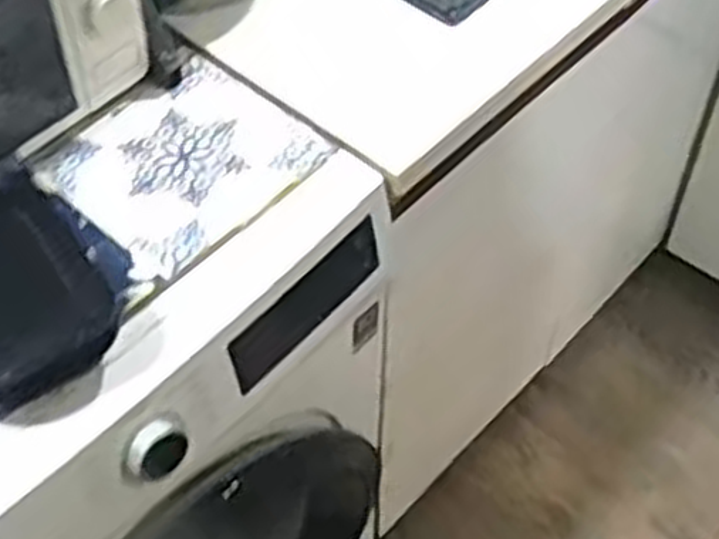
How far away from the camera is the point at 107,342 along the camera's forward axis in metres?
0.815

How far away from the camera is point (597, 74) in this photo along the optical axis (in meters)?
1.752

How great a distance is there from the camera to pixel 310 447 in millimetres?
1177

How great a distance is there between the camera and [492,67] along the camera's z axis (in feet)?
6.766

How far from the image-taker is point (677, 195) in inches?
74.47

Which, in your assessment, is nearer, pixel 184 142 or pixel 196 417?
pixel 196 417

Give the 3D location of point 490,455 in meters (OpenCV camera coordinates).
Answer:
(0.217, 0.308, 1.762)

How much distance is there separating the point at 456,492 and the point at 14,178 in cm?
102.7

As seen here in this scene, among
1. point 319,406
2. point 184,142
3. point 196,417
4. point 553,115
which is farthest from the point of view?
point 553,115

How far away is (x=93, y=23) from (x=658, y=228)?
1.261m

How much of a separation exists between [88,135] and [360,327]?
332mm

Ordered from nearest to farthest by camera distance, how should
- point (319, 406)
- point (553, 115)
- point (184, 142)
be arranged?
point (184, 142) < point (319, 406) < point (553, 115)

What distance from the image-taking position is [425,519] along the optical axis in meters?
1.685

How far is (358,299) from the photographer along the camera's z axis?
106.0cm

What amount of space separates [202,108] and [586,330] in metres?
1.060

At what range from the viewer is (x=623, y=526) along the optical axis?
173.4 centimetres

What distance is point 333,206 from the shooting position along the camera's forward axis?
3.152 feet

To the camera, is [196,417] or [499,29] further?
[499,29]

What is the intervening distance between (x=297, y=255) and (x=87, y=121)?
0.830 ft

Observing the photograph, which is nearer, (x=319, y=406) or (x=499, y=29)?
(x=319, y=406)

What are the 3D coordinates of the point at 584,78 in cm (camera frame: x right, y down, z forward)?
(37.7, -31.9, 176.8)

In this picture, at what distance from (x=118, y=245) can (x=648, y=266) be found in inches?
51.28

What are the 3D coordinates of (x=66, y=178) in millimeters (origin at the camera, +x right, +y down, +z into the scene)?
(-269, -83, 963)
